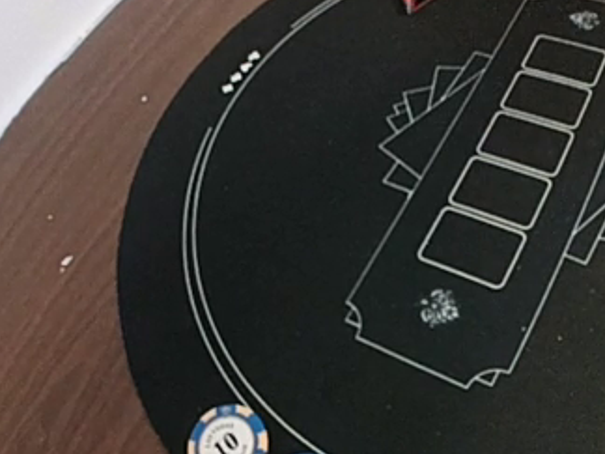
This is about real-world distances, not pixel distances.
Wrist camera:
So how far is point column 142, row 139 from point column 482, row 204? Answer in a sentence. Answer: A string stretched from point column 142, row 139 to point column 482, row 204 would measure 240 millimetres.
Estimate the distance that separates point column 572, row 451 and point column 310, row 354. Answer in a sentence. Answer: Going straight from point column 572, row 451 to point column 310, row 354 covers 129 millimetres.
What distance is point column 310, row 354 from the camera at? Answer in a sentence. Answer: The camera depth at point column 310, row 354 is 295 millimetres.
